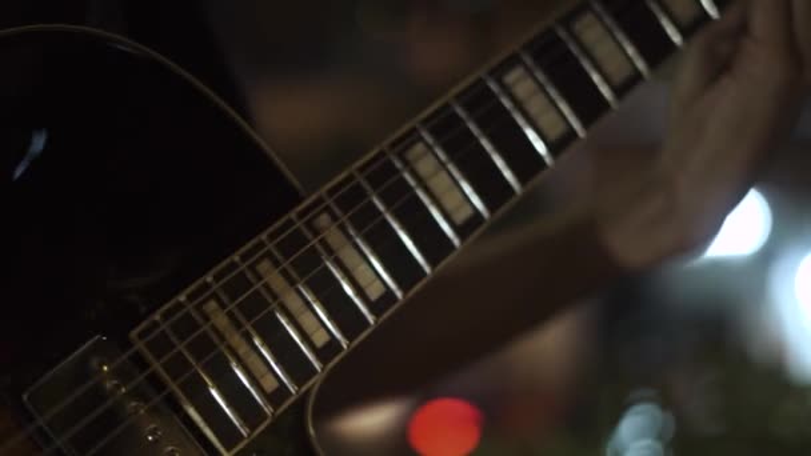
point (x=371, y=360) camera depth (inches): 26
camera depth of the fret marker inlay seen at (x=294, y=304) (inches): 20
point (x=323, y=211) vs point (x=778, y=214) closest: point (x=323, y=211)
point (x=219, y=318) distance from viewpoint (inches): 20
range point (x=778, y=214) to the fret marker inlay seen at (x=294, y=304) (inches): 11
